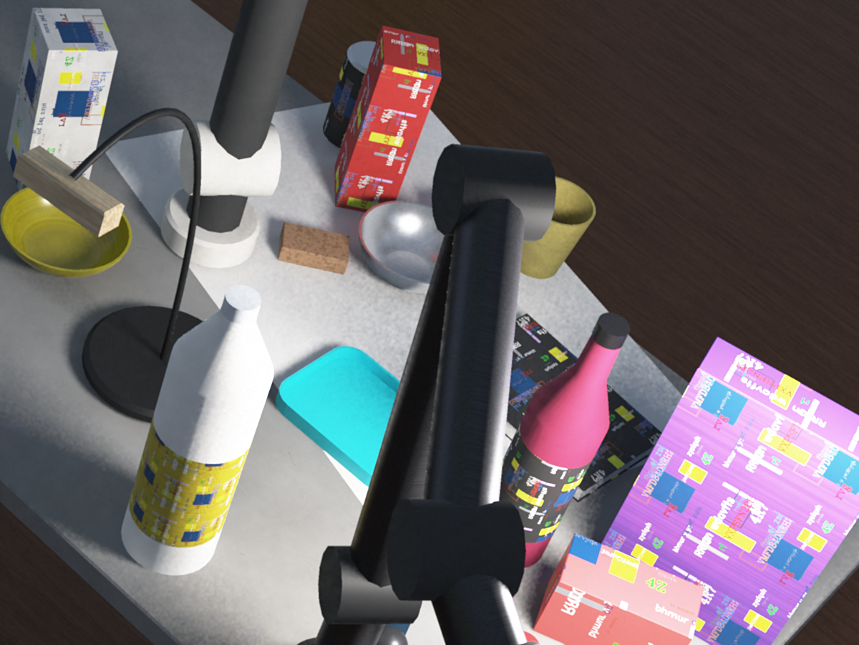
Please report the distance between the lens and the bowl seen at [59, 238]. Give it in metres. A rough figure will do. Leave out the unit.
2.0
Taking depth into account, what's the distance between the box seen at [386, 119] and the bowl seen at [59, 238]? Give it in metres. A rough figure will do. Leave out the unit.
0.4
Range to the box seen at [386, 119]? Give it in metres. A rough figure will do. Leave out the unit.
2.1
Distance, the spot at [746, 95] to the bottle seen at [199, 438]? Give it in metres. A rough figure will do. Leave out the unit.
2.7
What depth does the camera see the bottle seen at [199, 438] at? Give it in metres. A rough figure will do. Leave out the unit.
1.6
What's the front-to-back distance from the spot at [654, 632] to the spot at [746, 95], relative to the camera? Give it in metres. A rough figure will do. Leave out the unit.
2.4
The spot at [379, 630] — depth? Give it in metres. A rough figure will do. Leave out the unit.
1.6
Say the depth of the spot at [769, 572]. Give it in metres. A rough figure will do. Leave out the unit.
1.8
